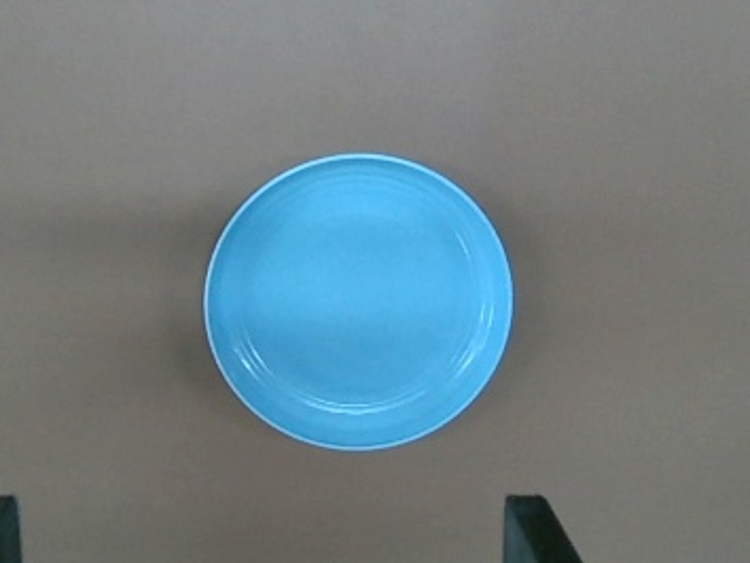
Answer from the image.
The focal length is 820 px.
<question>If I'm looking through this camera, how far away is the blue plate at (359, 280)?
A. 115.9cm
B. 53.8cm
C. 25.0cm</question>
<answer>B.</answer>
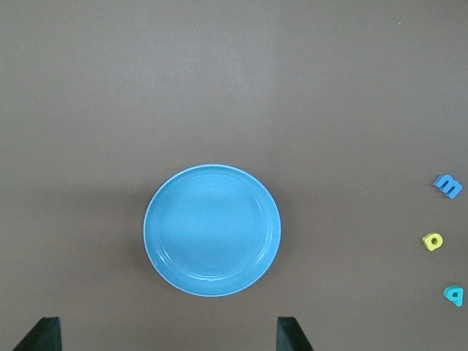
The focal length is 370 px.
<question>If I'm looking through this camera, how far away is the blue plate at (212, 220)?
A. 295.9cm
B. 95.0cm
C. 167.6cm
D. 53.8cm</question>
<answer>D.</answer>
